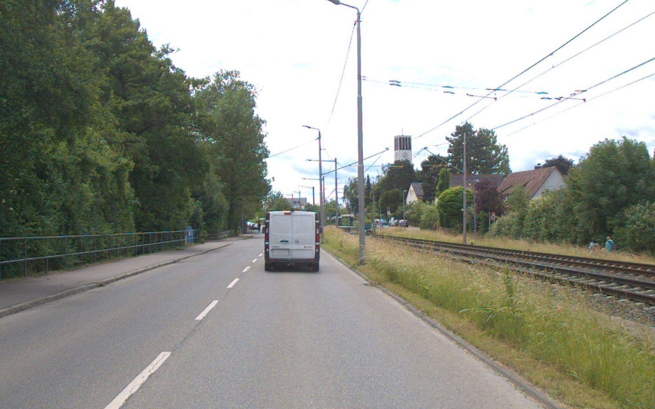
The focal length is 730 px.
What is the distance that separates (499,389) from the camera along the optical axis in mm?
6978

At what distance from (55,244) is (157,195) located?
76.7ft

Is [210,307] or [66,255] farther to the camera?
[66,255]

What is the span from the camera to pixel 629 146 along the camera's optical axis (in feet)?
154

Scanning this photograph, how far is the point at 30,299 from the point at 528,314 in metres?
10.8

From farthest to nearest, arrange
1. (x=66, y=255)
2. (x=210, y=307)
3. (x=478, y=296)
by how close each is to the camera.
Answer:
(x=66, y=255) > (x=210, y=307) > (x=478, y=296)

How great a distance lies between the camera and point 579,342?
7640 millimetres

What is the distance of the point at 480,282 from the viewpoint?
1120 centimetres

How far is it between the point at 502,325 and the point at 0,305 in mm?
9648

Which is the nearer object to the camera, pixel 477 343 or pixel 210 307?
pixel 477 343

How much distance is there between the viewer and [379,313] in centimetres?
1284

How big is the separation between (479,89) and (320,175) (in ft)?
107

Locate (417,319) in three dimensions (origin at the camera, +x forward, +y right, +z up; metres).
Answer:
(12.14, 1.49, -1.83)

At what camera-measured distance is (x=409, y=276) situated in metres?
17.3

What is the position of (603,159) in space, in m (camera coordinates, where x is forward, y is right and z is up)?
(47.63, 17.81, 2.74)

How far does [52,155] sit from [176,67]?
25.0 metres

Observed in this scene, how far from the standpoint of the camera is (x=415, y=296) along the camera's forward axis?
49.9 ft

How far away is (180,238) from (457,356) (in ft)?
156

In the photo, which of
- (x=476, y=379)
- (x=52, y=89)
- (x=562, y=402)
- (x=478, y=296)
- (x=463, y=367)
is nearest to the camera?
(x=562, y=402)

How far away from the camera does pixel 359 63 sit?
26.1 meters

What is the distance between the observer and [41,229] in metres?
22.6

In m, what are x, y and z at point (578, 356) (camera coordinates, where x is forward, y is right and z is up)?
(7.27, 2.49, -1.44)

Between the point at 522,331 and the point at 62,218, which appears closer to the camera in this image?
the point at 522,331
